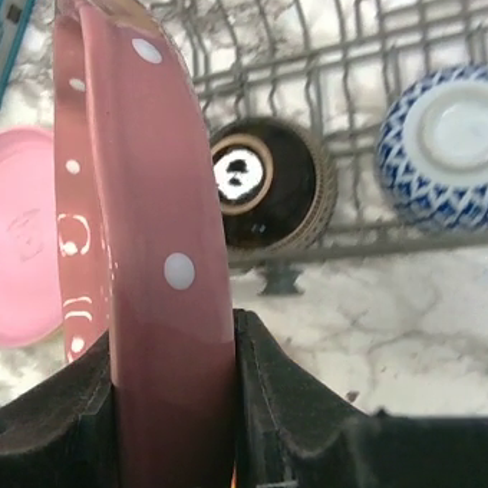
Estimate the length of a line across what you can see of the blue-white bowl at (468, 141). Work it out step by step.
Physical span: about 10.3 cm
Opposite edges: (468, 65), (468, 230)
Span in the image = 230 - 65 = 165 px
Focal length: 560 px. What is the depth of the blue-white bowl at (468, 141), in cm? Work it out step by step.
Depth = focal length * physical span / span in the image = 560 * 10.3 / 165 = 35.0 cm
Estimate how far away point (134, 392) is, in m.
0.097
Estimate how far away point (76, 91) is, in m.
0.215
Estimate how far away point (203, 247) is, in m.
0.105
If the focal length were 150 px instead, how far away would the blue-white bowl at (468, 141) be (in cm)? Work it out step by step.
Depth = focal length * physical span / span in the image = 150 * 10.3 / 165 = 9.4 cm
